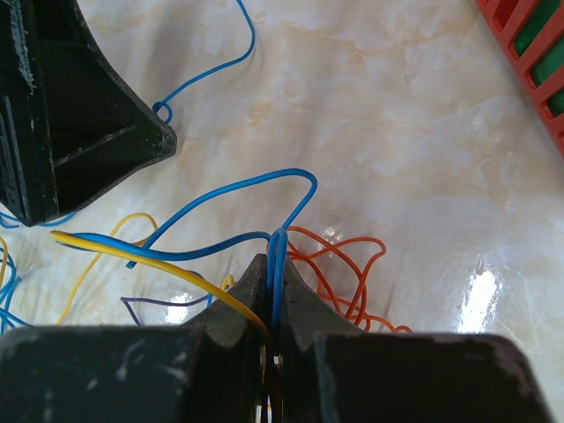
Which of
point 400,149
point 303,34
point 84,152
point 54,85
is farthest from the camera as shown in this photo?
point 303,34

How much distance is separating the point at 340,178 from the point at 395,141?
0.03 m

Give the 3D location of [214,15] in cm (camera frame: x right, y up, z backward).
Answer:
(-4.1, 12.1, -20.7)

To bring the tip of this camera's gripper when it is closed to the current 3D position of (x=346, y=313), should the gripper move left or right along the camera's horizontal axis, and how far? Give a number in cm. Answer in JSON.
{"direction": "right", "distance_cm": 3.5}

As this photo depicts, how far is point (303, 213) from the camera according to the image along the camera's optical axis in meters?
0.18

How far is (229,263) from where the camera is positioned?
0.616 ft

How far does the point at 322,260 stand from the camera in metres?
0.17

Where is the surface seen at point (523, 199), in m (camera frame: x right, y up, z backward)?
(0.109, 0.007, -0.153)

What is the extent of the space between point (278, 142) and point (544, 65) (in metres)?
0.12

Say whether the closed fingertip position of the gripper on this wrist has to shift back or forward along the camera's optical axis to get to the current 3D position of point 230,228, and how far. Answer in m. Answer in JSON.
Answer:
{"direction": "forward", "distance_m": 0.041}

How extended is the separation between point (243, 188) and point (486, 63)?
0.444 ft

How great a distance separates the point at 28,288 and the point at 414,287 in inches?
9.31

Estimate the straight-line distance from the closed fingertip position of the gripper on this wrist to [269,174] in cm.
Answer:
5.7

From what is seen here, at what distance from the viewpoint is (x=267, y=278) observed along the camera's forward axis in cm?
11.3

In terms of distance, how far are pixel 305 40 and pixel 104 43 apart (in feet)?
0.45

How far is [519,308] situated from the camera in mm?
149

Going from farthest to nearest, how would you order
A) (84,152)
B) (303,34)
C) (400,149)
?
1. (303,34)
2. (400,149)
3. (84,152)

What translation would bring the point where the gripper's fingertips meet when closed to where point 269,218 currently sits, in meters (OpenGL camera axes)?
(-0.003, 0.018, -0.036)

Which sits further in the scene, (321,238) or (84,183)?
(321,238)

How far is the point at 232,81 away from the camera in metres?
0.20

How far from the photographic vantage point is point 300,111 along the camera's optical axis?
7.33 inches

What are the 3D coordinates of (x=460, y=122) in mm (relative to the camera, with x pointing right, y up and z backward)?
(85, 44, -164)

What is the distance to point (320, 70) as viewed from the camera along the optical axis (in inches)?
7.32

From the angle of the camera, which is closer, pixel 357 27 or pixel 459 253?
pixel 459 253

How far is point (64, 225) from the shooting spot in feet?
0.72

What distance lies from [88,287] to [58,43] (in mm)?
149
